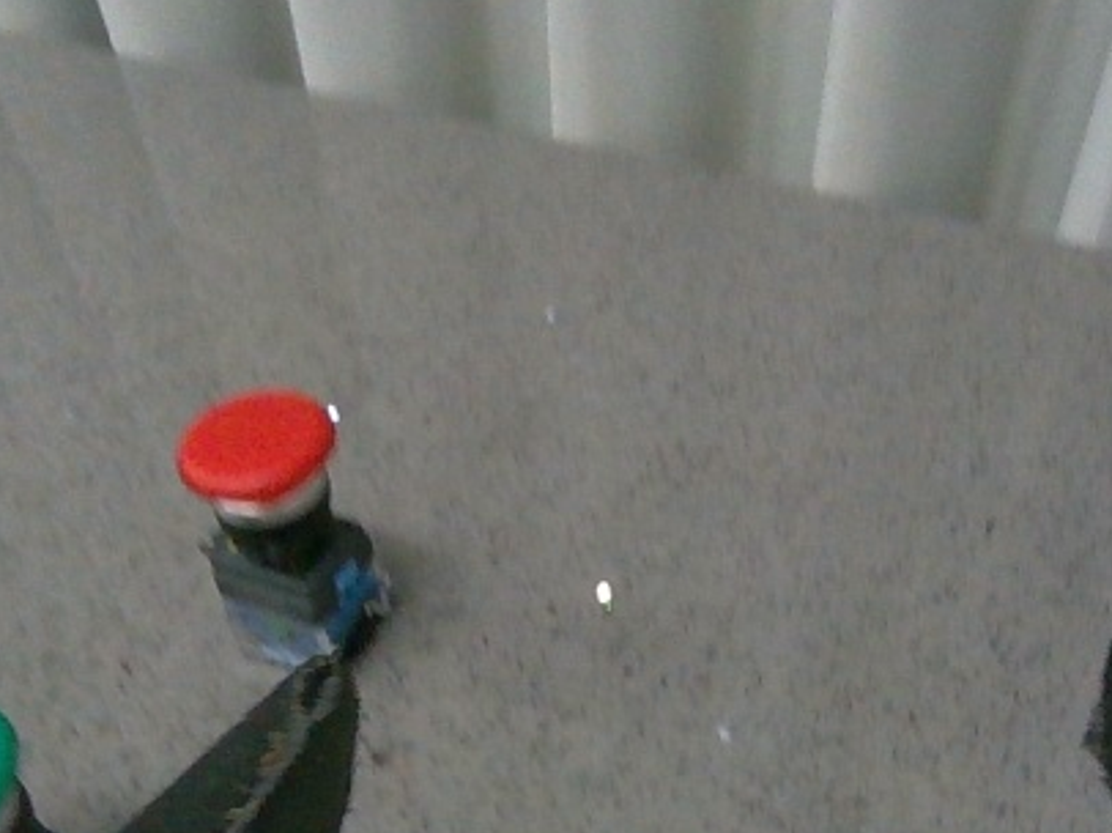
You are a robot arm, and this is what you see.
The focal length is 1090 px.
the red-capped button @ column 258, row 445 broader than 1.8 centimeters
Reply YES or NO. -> YES
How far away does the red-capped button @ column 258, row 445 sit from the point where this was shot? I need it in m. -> about 0.264 meters
